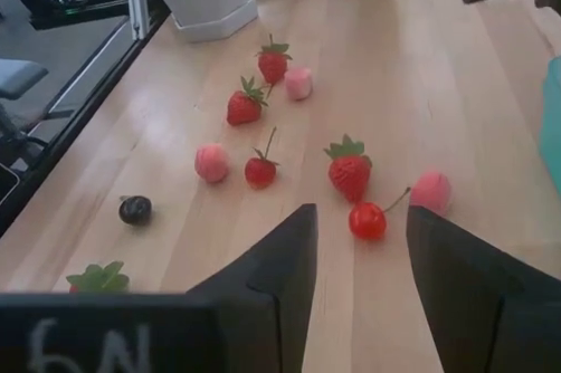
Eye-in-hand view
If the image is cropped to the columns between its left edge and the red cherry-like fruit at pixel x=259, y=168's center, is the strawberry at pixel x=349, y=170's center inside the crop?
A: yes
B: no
B

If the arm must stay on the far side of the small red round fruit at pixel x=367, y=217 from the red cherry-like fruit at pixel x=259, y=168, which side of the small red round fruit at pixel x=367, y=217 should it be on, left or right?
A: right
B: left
A

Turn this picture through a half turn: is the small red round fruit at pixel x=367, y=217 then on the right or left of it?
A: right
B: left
B

